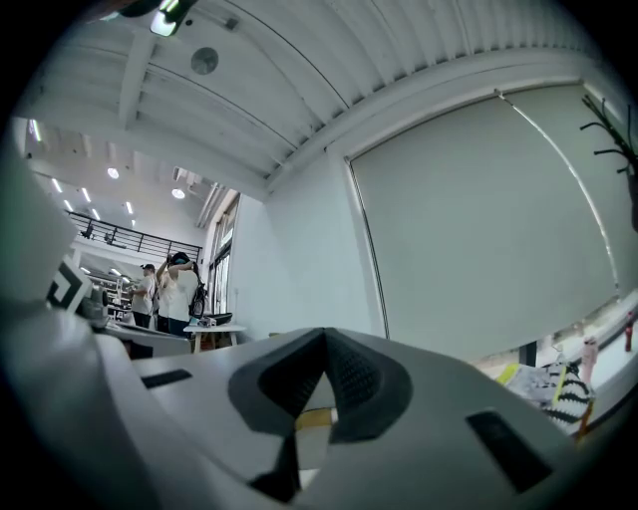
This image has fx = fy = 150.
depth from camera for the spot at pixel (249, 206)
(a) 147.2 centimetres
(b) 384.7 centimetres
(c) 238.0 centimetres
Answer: c
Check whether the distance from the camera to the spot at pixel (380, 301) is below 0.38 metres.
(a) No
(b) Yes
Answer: a
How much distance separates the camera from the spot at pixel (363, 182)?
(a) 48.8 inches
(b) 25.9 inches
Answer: a
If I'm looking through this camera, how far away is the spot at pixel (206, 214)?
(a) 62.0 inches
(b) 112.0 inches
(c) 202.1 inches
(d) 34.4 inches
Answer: c
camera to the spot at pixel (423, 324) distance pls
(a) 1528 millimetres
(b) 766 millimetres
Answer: b
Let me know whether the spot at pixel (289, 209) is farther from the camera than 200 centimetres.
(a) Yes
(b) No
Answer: b
